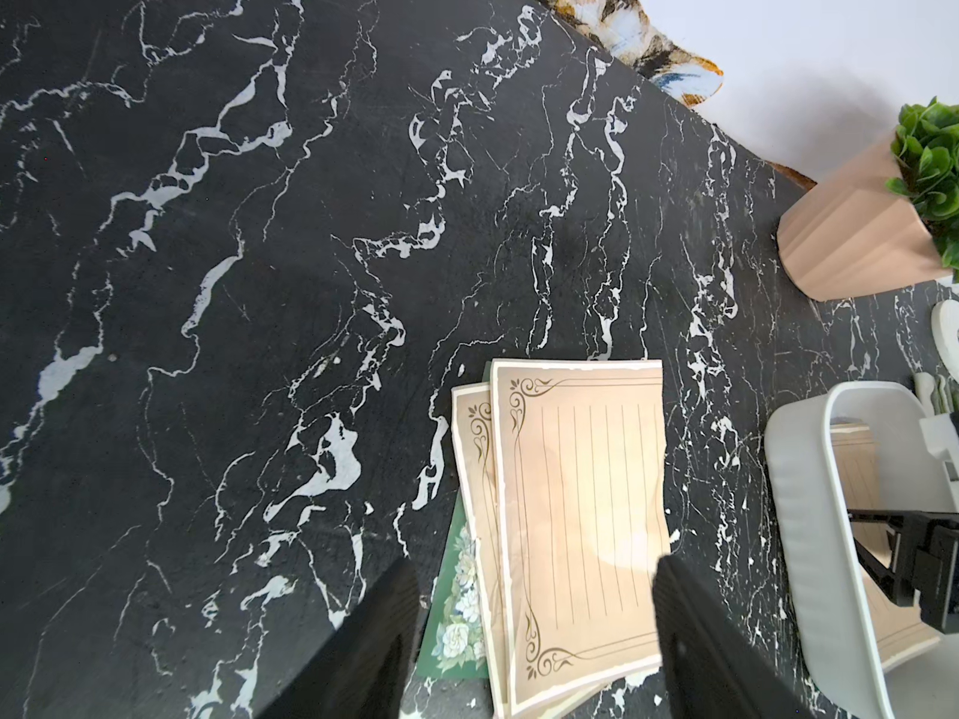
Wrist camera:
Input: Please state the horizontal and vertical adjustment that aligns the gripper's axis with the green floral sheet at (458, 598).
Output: Left by 46 mm and down by 136 mm.
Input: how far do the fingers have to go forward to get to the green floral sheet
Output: 85 mm.
